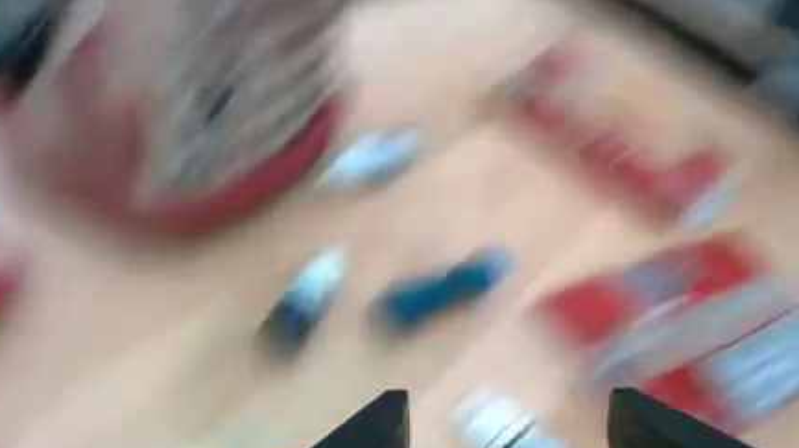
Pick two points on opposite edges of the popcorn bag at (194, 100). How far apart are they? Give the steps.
True size ≈ 13.8 cm
Endpoints: (15, 100), (336, 100)
Size in the image = 336 - 15 = 321 px
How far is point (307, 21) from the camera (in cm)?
25.0
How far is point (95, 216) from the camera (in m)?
0.25
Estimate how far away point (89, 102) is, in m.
0.22
